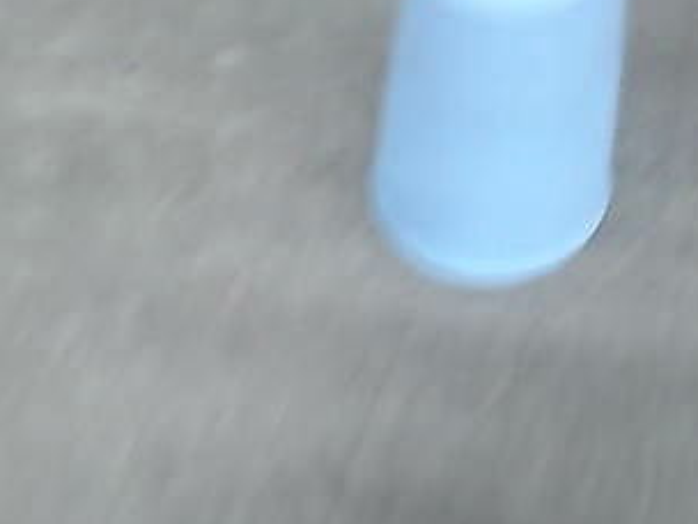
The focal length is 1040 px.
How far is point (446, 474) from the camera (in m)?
0.328
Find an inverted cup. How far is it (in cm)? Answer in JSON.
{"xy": [503, 67], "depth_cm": 28.5}
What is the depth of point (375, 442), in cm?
33.6
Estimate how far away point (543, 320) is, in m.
0.349
